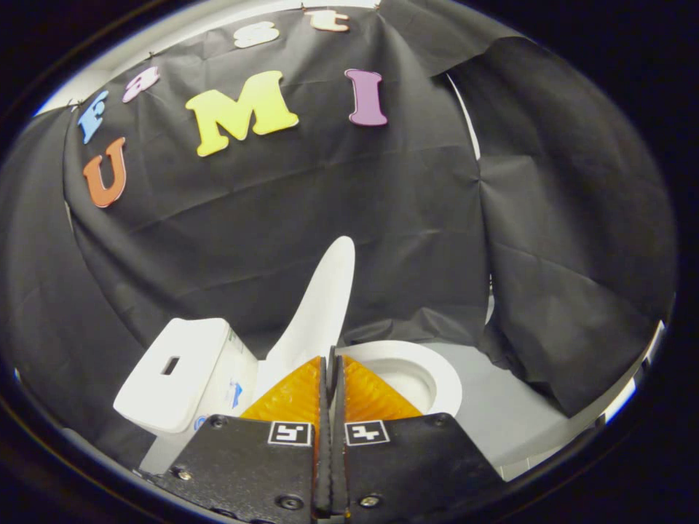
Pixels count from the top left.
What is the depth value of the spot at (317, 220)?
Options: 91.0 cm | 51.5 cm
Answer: 91.0 cm
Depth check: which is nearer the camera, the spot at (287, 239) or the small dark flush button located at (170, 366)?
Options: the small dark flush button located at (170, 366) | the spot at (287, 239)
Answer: the small dark flush button located at (170, 366)
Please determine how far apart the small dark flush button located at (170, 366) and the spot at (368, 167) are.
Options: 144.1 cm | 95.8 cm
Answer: 95.8 cm
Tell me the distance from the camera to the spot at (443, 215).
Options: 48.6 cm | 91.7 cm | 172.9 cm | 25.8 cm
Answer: 91.7 cm
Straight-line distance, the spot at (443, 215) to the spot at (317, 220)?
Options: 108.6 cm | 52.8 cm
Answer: 52.8 cm
